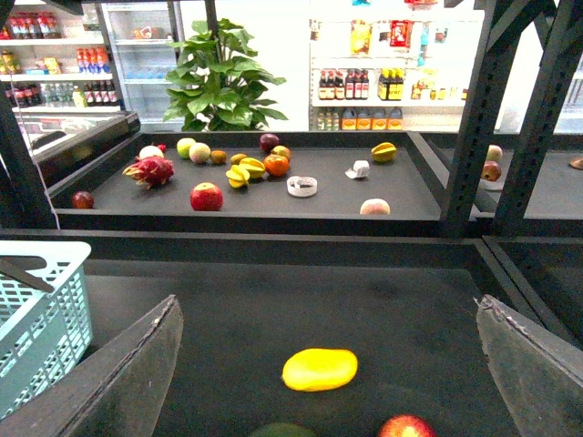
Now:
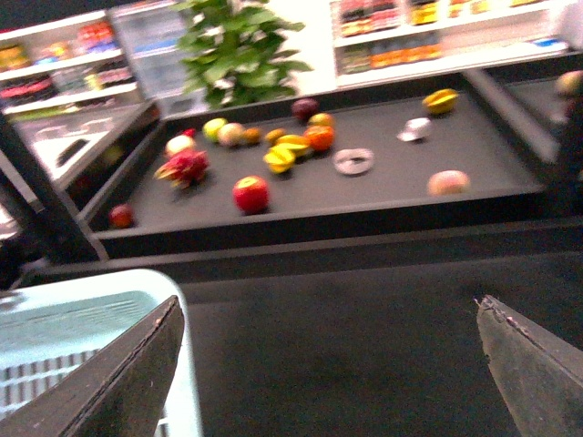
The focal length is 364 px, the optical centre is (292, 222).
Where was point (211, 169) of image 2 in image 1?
[176, 178]
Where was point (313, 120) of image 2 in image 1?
[273, 150]
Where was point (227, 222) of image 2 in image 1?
[179, 213]
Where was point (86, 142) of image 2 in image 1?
[61, 135]
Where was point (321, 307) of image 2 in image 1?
[247, 288]
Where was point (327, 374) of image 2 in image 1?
[241, 337]
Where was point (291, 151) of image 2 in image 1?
[250, 171]
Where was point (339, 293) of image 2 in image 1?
[265, 280]
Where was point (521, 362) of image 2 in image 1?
on the gripper
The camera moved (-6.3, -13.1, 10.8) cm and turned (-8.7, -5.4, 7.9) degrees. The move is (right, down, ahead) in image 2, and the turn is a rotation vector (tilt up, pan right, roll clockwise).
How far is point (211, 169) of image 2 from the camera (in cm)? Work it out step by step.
Same point in image 1: (176, 178)
Lens distortion: small
Without the rotation = (176, 178) rotated by (8.7, 5.4, -7.9) degrees = (201, 137)
Parallax in y = 137 - 169 = -32 px
Pixels from centre = 137 - 222 = -85 px
Depth = (focal length * move down - pixels from centre * move ahead) / parallax = (364 * (-13.1) - (-85) * 10.8) / (-32) = (-4768.4 - (-918)) / (-32) = -3850.4 / (-32) = 120.3 cm
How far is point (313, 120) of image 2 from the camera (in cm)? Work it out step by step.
Same point in image 1: (273, 150)
Lens distortion: small
Without the rotation = (273, 150) rotated by (8.7, 5.4, -7.9) degrees = (293, 92)
Parallax in y = 92 - 120 = -28 px
Pixels from centre = 92 - 222 = -130 px
Depth = (focal length * move down - pixels from centre * move ahead) / parallax = (364 * (-13.1) - (-130) * 10.8) / (-28) = (-4768.4 - (-1404)) / (-28) = -3364.4 / (-28) = 120.2 cm
